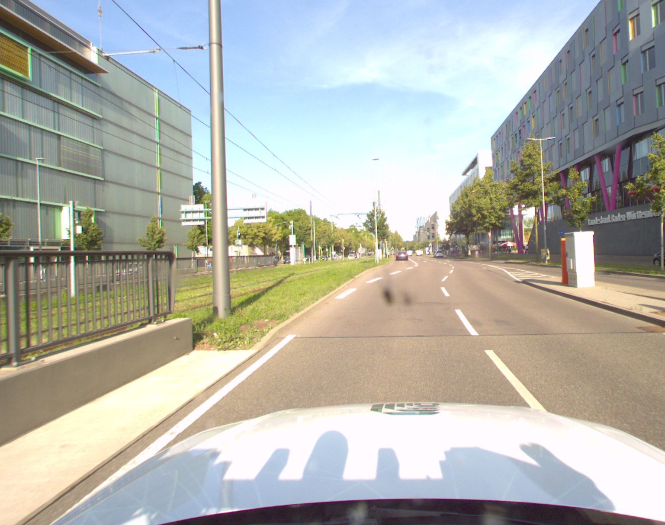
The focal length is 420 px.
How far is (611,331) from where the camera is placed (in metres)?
6.67

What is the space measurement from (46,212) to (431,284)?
42972 millimetres

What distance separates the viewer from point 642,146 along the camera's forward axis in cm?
3655

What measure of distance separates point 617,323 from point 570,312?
4.82ft

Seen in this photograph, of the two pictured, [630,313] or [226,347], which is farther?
[630,313]

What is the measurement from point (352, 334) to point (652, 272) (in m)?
16.8

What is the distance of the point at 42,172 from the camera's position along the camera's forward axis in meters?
45.4

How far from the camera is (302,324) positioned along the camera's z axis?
8.83 metres

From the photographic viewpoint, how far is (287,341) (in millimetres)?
7245

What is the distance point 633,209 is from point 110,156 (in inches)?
2331

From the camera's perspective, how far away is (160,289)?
646 cm

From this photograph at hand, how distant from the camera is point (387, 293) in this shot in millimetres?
14163

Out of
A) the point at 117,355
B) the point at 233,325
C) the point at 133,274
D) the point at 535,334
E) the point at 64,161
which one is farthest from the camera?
the point at 64,161

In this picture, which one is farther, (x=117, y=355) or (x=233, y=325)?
(x=233, y=325)

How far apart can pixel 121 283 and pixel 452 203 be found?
75189 millimetres

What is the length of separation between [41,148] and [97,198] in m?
8.37

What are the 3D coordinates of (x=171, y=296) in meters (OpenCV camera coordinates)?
(-2.34, 0.49, 6.82)

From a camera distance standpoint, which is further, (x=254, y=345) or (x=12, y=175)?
(x=12, y=175)

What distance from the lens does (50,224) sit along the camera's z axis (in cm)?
4645

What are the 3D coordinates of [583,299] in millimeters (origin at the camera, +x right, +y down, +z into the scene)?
(6707, 993, 10315)

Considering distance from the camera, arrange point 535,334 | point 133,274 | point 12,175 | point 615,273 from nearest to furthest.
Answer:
1. point 133,274
2. point 535,334
3. point 615,273
4. point 12,175

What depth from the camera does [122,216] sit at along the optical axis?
2228 inches

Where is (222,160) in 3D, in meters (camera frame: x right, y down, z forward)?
(-2.24, -2.14, 9.27)
